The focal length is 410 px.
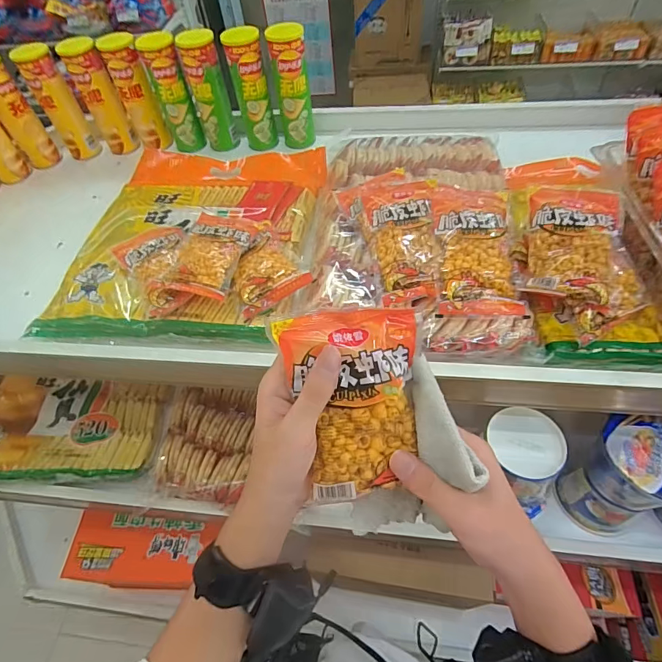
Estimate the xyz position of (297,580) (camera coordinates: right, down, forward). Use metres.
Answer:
(-0.025, 0.187, 0.310)

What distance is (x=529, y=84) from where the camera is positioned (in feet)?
7.500

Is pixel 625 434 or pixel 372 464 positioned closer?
pixel 372 464

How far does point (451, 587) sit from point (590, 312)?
23.11 inches

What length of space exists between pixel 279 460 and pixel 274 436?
17mm

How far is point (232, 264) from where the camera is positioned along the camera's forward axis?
57.9cm

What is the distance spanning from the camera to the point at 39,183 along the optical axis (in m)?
0.903

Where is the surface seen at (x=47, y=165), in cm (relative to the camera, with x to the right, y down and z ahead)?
(-63.5, -37.1, 92.7)

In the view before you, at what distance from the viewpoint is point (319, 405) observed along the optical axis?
0.943 feet

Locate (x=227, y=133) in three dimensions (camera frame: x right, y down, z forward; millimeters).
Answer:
(-220, -418, 877)

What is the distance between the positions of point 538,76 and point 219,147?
2153 mm

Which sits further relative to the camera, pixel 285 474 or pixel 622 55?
pixel 622 55

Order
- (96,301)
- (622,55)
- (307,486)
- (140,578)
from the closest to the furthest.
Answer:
(307,486), (96,301), (140,578), (622,55)

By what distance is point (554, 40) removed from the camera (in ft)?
6.842

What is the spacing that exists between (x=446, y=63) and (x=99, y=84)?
1.975 meters

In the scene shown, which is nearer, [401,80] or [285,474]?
[285,474]

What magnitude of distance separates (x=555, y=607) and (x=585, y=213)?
428 mm

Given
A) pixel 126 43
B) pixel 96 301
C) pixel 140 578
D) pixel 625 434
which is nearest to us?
pixel 625 434

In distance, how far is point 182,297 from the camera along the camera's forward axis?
23.28 inches

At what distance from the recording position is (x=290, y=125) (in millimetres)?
850

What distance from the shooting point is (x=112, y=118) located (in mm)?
879

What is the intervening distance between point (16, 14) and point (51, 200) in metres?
1.892

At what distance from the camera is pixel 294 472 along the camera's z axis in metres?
0.290
